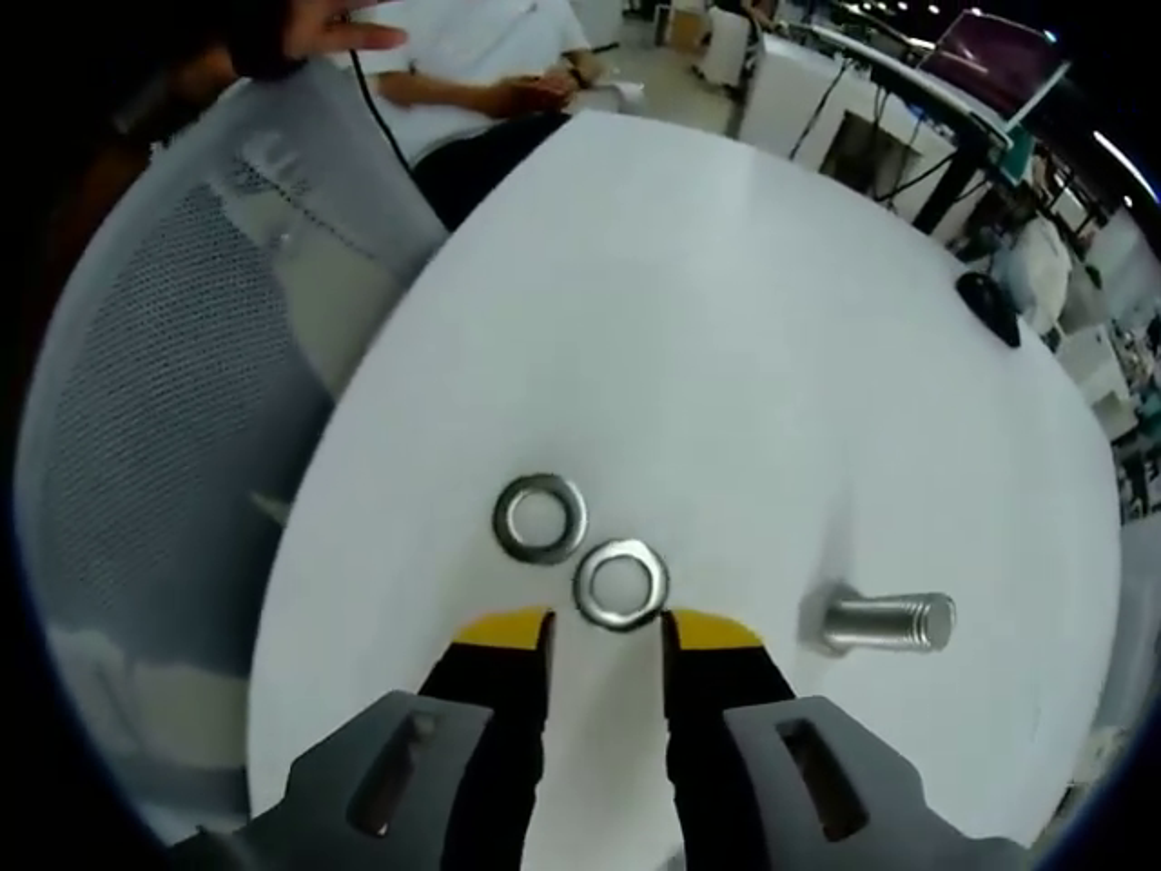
Side to side, the width of the small washer at (541, 554) is about 35 mm.
The camera depth at the small washer at (541, 554) is 135 mm.
